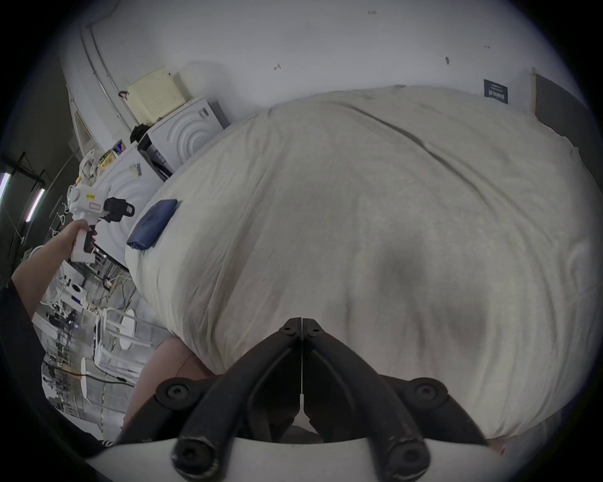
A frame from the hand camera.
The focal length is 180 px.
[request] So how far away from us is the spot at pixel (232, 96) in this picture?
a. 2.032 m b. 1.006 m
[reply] b. 1.006 m
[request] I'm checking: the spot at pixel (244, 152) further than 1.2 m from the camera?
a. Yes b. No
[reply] b. No
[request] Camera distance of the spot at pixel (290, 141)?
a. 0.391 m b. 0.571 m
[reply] a. 0.391 m
